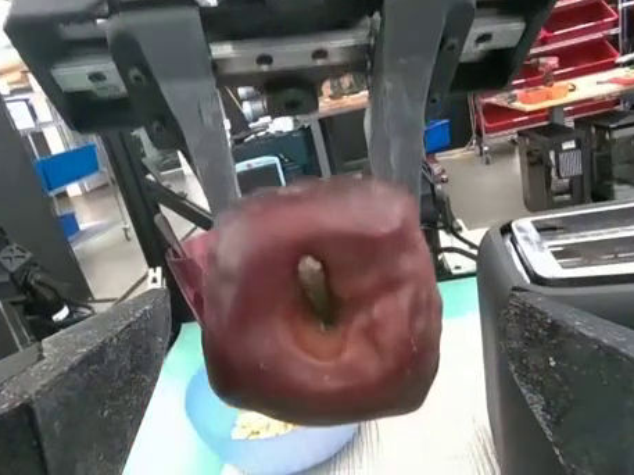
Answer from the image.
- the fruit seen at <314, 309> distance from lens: 92 millimetres
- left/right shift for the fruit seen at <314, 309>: left 5 millimetres
